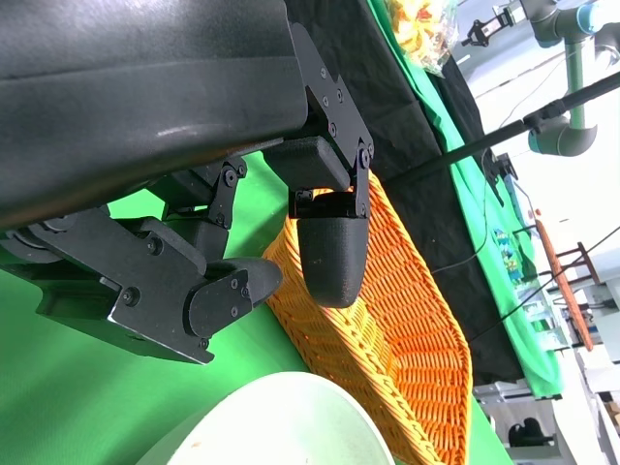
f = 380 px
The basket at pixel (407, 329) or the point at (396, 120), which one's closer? the basket at pixel (407, 329)
